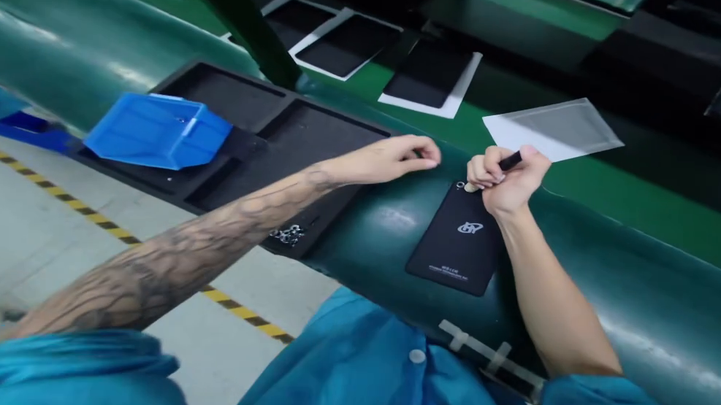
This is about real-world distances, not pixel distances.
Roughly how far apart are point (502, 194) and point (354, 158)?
17.6 cm

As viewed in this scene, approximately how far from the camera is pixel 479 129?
1.209 feet

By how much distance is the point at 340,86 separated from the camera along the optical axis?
0.455 m

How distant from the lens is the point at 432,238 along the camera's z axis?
34.4 cm

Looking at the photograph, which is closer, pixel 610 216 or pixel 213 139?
pixel 610 216

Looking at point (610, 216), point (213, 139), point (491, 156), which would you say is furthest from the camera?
point (213, 139)

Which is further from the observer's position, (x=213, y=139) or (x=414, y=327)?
(x=213, y=139)

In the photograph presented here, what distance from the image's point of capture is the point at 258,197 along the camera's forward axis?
0.247 metres

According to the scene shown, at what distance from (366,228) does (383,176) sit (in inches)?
5.73

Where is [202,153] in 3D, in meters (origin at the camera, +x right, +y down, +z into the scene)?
(-0.233, -0.103, 0.432)

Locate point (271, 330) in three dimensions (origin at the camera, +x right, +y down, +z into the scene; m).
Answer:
(-0.340, 0.694, 1.131)

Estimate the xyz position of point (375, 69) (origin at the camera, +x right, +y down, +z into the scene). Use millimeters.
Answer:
(28, -361, 455)

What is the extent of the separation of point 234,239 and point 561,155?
49.2 centimetres

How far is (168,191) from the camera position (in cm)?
44.4

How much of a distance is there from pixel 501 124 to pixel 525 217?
263mm

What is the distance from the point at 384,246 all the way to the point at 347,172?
0.180 m

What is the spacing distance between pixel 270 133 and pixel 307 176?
251 millimetres

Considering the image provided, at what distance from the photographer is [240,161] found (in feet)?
1.458

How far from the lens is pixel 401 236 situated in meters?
0.363

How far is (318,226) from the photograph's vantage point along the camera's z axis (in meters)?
0.368

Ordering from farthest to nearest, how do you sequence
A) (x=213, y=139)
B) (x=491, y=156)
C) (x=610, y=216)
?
(x=213, y=139) → (x=610, y=216) → (x=491, y=156)

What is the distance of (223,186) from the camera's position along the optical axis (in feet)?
1.480
